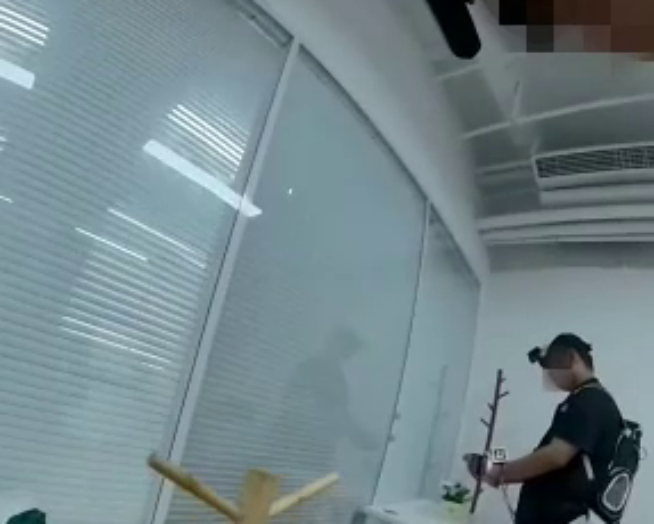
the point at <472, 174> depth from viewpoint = 276.1cm
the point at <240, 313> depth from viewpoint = 89.3cm
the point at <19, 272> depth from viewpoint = 49.3cm
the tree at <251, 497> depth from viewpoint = 15.6cm
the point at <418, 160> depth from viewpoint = 194.5cm
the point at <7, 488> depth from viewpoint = 36.8cm
